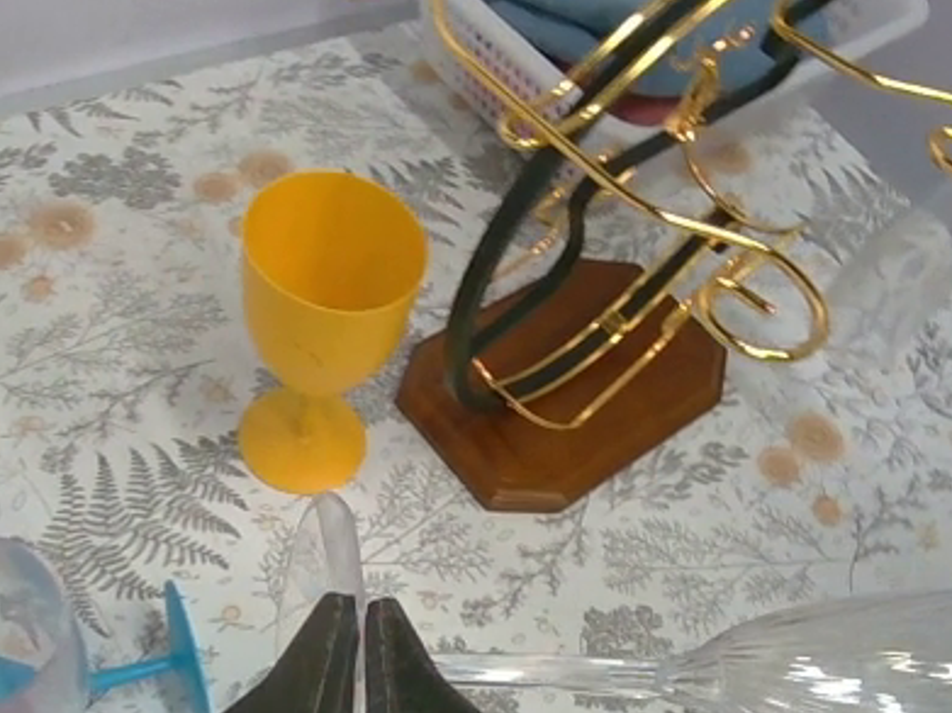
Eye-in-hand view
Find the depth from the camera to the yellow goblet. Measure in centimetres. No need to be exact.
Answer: 46 centimeters
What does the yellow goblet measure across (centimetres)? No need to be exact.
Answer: 7 centimeters
